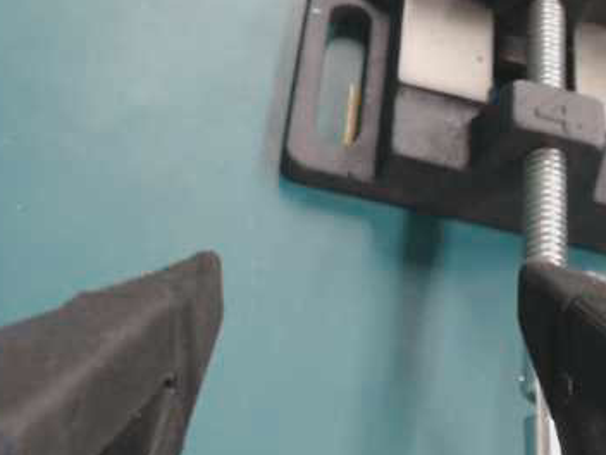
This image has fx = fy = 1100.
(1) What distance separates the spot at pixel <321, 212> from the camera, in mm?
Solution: It's 375 millimetres away.
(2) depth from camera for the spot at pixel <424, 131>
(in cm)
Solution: 37.0 centimetres from the camera.
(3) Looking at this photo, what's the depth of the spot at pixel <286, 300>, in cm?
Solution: Its depth is about 35.1 centimetres.
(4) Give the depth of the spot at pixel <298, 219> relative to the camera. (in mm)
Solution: Depth: 371 millimetres.
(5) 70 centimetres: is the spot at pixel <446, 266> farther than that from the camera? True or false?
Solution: false
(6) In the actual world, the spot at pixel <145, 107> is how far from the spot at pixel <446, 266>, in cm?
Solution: It's about 11.8 centimetres.
